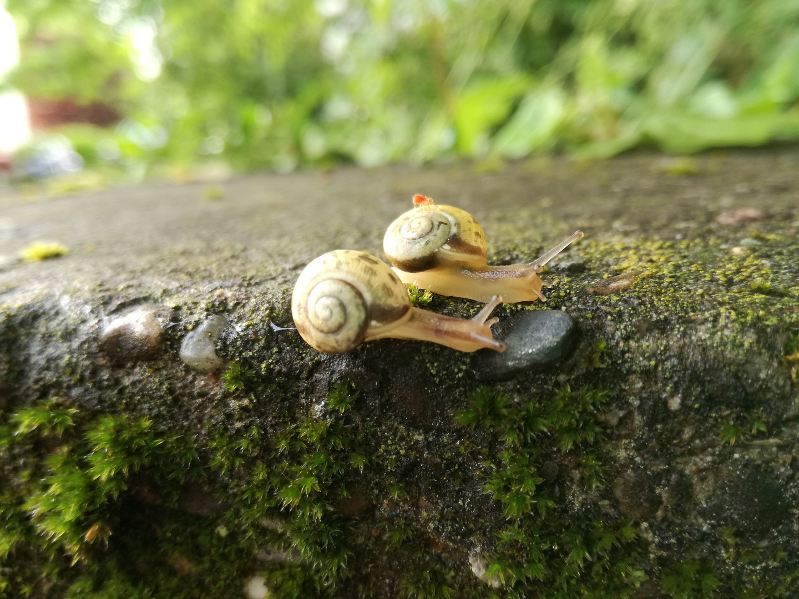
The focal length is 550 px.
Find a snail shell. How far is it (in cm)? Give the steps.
Location: (347, 300)
Edges: (292, 313), (404, 288)
Size in pixels = √((404 − 292)² + (313 − 288)²) = 115 px
Physical size ≈ 1.3 cm
Distance from the camera = focal length × physical size / size in pixels = 550 × 1.3 / 115 = 6.2 cm
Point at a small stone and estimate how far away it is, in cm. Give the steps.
Location: (532, 344)
Edges: (480, 376), (573, 319)
Size in pixels = √((573 − 480)² + (376 − 319)²) = 109 px
Physical size ≈ 1.3 cm
Distance from the camera = focal length × physical size / size in pixels = 550 × 1.3 / 109 = 6.6 cm
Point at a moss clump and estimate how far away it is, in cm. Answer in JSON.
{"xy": [44, 250], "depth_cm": 10.2}
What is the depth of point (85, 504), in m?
0.07
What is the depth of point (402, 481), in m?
0.07
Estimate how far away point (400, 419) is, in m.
0.07
